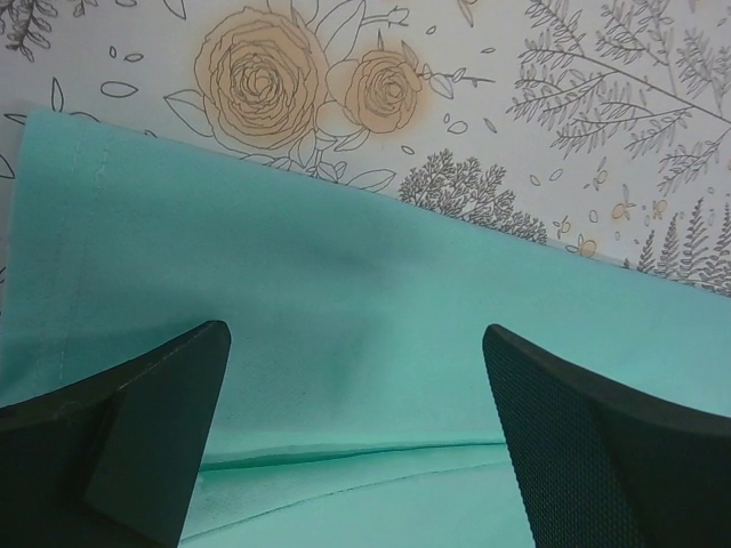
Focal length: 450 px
whats the distance to the teal cloth at (356, 297) from the gripper fingers
I need it in cm. Answer in a sentence.

The Euclidean distance from the gripper fingertips to the teal cloth at (356, 297) is 2.5 centimetres.

